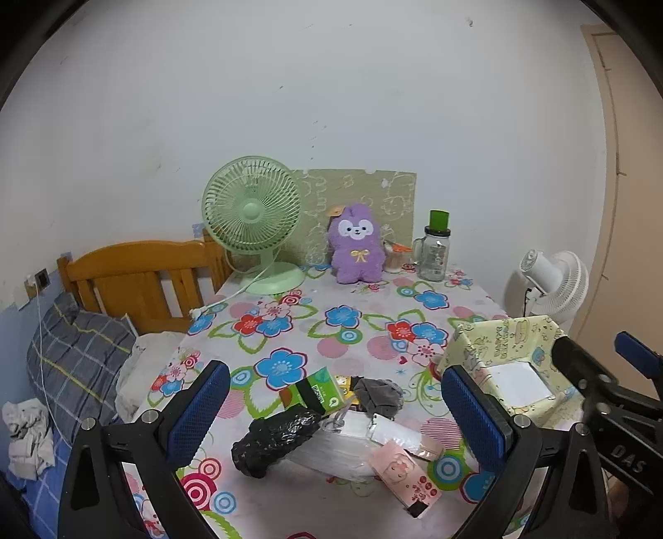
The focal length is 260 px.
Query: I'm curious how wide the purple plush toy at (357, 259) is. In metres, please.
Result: 0.126
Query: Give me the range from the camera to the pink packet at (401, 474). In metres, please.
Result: 0.204
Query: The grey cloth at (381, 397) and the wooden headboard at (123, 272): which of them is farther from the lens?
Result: wooden headboard
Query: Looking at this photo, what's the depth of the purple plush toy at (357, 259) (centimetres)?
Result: 63.1
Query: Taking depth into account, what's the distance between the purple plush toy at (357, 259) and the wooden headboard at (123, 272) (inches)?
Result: 33.1
